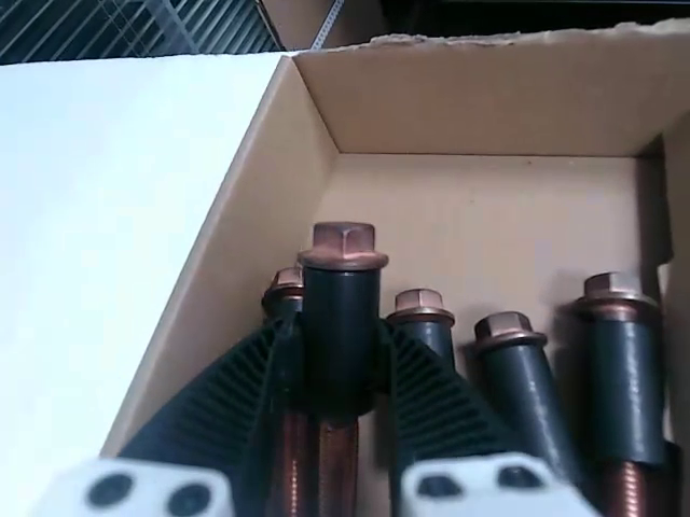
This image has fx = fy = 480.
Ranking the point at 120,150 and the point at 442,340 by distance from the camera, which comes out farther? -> point at 120,150
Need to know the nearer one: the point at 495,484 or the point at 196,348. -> point at 495,484
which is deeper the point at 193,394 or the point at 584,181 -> point at 584,181
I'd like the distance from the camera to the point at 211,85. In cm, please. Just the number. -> 28.8
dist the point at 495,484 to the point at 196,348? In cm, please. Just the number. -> 9.4
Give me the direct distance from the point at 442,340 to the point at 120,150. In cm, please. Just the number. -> 22.4
